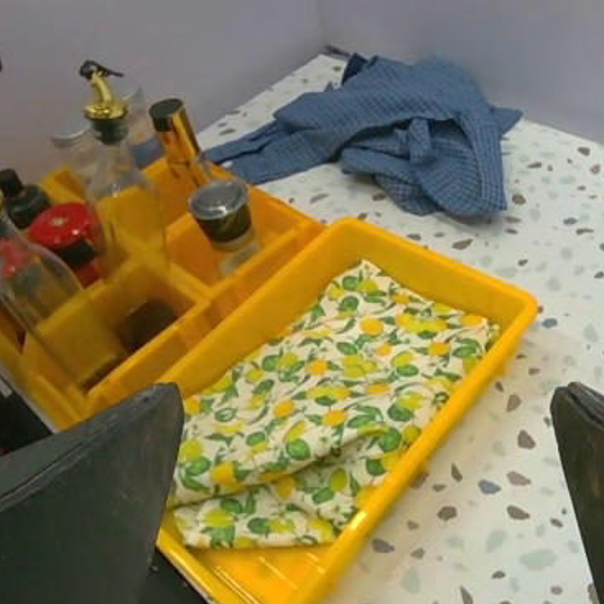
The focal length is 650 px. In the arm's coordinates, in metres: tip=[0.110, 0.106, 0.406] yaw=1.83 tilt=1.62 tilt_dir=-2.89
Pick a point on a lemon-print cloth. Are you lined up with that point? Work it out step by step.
Lemon-print cloth: pixel (300, 430)
Spot straight below the gripper: below the picture
Offset right in the picture ≈ -0.110 m
Offset up in the picture ≈ 0.206 m
Picture right, in the arm's axes = (cos(yaw), sin(yaw)) = (cos(1.83), sin(1.83)) = (-0.256, 0.967)
Picture up, in the arm's axes = (-sin(yaw), cos(yaw)) = (-0.967, -0.256)
Move = offset right * picture right + offset up * picture up = -0.110 * (-0.256, 0.967) + 0.206 * (-0.967, -0.256) = (-0.171, -0.159) m
Goal = tip + move = (0.110, 0.106) + (-0.171, -0.159) = (-0.061, -0.053) m
Distance to move = sqrt((-0.171)^2 + (-0.159)^2) = 0.233 m
Lined up (within 0.02 m)? 0.233 >= 0.02, so no
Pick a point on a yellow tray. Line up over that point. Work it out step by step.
Yellow tray: pixel (267, 590)
Spot straight below the gripper: below the picture
Offset right in the picture ≈ -0.142 m
Offset up in the picture ≈ 0.097 m
Picture right, in the arm's axes = (cos(yaw), sin(yaw)) = (cos(1.83), sin(1.83)) = (-0.256, 0.967)
Picture up, in the arm's axes = (-sin(yaw), cos(yaw)) = (-0.967, -0.256)
Move = offset right * picture right + offset up * picture up = -0.142 * (-0.256, 0.967) + 0.097 * (-0.967, -0.256) = (-0.057, -0.162) m
Goal = tip + move = (0.110, 0.106) + (-0.057, -0.162) = (0.053, -0.056) m
Distance to move = sqrt((-0.057)^2 + (-0.162)^2) = 0.172 m
Lined up already (within 0.02 m)? 0.172 >= 0.02, so no
